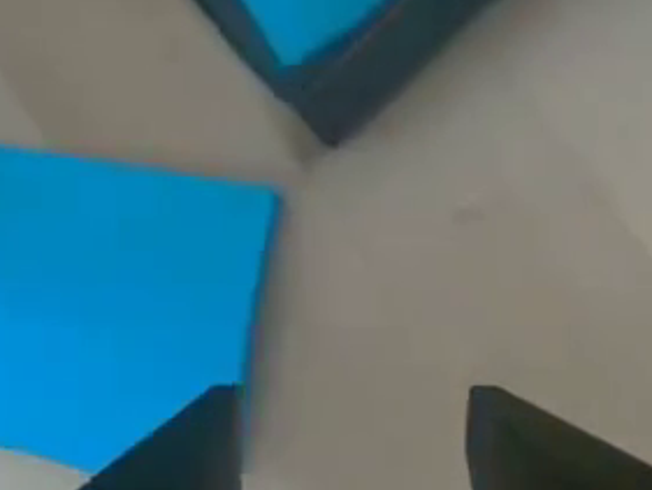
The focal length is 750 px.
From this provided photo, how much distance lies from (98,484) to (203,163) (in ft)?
0.378

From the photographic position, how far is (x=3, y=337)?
0.181 metres

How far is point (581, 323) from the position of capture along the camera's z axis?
16.0 centimetres

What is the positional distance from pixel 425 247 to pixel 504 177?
22 mm

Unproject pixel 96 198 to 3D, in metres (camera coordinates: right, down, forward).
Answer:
(-0.053, -0.011, 0.175)

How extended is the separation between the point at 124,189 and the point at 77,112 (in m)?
0.026

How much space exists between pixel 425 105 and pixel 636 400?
0.076 m

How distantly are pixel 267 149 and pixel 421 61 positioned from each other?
3.9cm

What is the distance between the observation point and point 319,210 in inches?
6.74

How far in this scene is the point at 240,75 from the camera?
0.575ft

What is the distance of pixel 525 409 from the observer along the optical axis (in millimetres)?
91

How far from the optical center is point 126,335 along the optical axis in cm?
17.3

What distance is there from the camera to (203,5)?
17.5 centimetres

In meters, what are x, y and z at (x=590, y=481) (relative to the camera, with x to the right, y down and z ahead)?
(0.025, 0.023, 0.072)

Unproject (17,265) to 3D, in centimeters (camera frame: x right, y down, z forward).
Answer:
(-7.5, 0.5, 18.0)

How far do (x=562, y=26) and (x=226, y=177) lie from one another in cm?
7.9

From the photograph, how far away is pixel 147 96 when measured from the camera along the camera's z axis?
180 mm

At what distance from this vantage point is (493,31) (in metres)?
0.164
